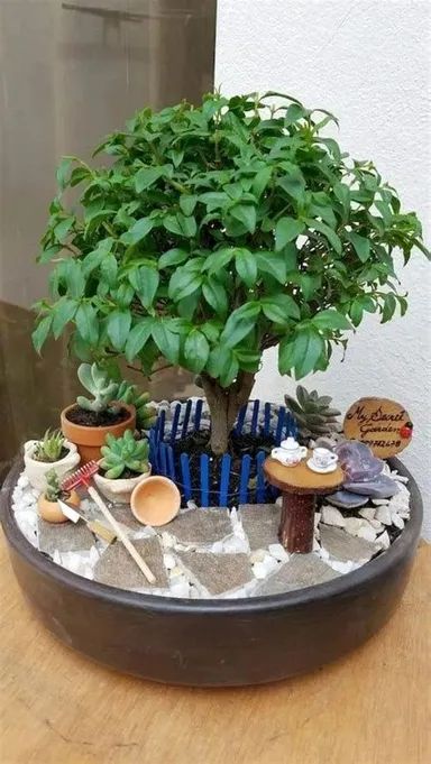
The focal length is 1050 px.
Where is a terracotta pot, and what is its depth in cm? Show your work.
Location: (94, 434)
Opposite edges: (67, 439), (135, 422)
Size in the image = √((135 - 67)² + (439 - 422)²) = 70 px
Physical size ≈ 6.4 cm
Distance = focal length × physical size / size in the image = 1050 × 6.4 / 70 = 96.0 cm
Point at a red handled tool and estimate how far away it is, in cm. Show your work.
Location: (98, 500)
Opposite edges: (76, 470), (154, 582)
Size in the image = √((154 - 76)² + (582 - 470)²) = 136 px
Physical size ≈ 11.8 cm
Distance = focal length × physical size / size in the image = 1050 × 11.8 / 136 = 91.1 cm
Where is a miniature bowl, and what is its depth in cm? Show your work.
Location: (119, 486)
Opposite edges: (99, 489), (148, 477)
Size in the image = √((148 - 99)² + (489 - 477)²) = 50 px
Physical size ≈ 4.4 cm
Distance = focal length × physical size / size in the image = 1050 × 4.4 / 50 = 92.4 cm
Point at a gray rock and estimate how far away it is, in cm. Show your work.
Location: (296, 574)
Opposite edges: (254, 592), (329, 565)
Size in the image = √((329 - 254)² + (592 - 565)²) = 80 px
Physical size ≈ 6.4 cm
Distance = focal length × physical size / size in the image = 1050 × 6.4 / 80 = 84.0 cm
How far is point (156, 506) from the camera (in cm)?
91.1
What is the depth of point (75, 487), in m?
0.921
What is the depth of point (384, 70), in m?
1.110
